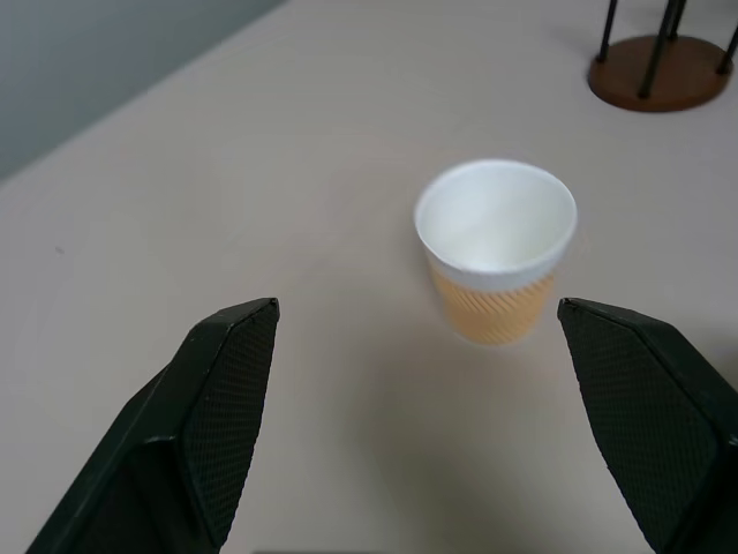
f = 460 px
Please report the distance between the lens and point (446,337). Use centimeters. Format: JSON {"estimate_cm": 26.7}
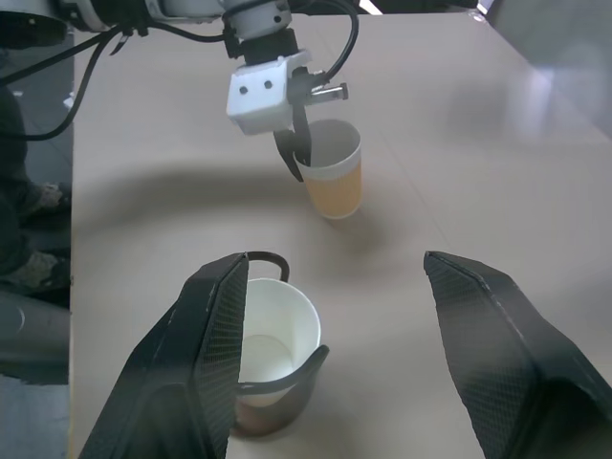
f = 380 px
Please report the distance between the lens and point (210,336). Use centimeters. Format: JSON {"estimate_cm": 6.7}
